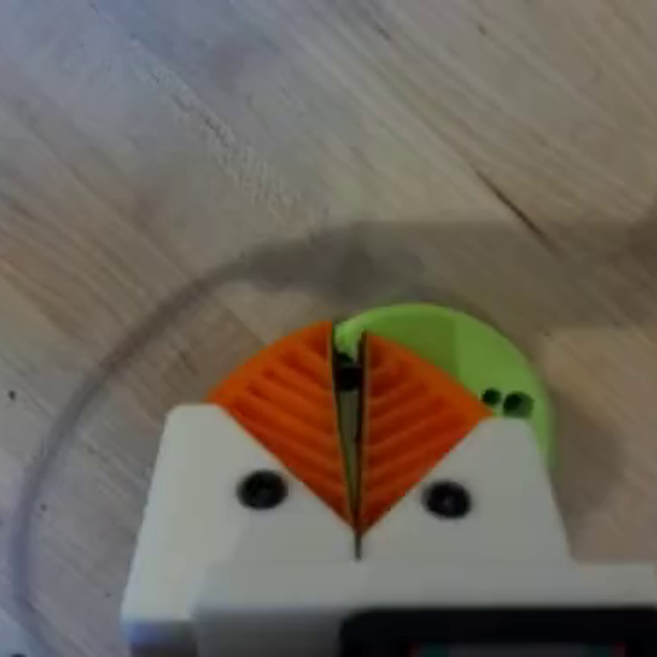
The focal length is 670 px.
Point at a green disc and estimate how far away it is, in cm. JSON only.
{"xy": [480, 356], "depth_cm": 20.5}
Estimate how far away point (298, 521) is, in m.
0.138
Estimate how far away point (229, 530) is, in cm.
13.7
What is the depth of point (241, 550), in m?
0.132
